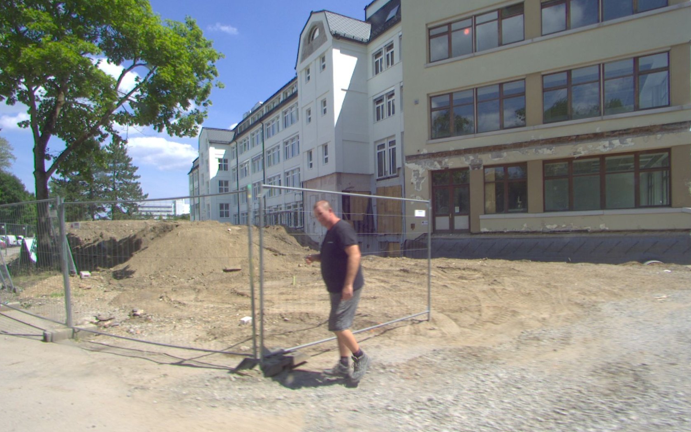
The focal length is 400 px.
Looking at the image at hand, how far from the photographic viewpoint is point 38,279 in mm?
10905

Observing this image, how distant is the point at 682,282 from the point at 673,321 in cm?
520

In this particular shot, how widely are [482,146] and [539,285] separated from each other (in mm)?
12749

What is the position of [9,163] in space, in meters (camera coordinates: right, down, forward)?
(-60.72, -9.07, 74.04)

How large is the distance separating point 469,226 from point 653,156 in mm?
8832

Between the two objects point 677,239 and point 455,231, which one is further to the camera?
point 455,231

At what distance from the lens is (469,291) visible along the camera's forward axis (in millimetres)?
9760

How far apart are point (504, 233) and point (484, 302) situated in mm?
13655

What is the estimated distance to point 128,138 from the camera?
1532 cm

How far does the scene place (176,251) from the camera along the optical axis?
14.3 m

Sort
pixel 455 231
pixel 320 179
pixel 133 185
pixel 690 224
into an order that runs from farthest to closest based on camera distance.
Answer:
pixel 133 185, pixel 320 179, pixel 455 231, pixel 690 224

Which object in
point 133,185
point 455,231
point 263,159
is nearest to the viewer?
point 455,231

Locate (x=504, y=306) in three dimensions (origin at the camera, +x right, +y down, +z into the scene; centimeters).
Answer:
(320, 176, 805)

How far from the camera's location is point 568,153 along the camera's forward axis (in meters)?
19.6

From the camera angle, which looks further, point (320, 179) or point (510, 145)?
point (320, 179)

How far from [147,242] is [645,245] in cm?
2155

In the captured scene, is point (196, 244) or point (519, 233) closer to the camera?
point (196, 244)

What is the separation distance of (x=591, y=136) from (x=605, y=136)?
56cm

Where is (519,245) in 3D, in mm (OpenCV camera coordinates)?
(8939, 1467, 20598)

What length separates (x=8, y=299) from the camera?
30.1 feet

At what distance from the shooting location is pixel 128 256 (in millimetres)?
15852

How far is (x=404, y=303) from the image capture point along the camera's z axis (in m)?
8.21

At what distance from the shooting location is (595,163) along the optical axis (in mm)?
20656
